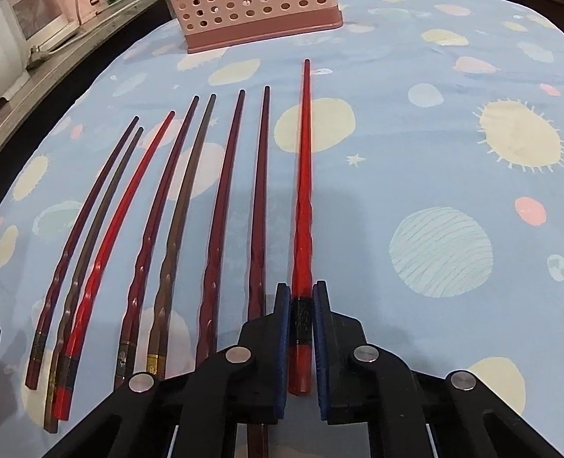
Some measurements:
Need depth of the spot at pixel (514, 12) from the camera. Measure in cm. 26.8 cm
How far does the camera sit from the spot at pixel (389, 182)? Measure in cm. 15.6 cm
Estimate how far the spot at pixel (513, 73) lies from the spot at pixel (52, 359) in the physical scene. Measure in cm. 39.8 cm
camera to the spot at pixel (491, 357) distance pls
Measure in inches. 3.9 in
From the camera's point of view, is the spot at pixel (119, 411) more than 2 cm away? Yep
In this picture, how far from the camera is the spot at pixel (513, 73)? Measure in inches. 7.3 in
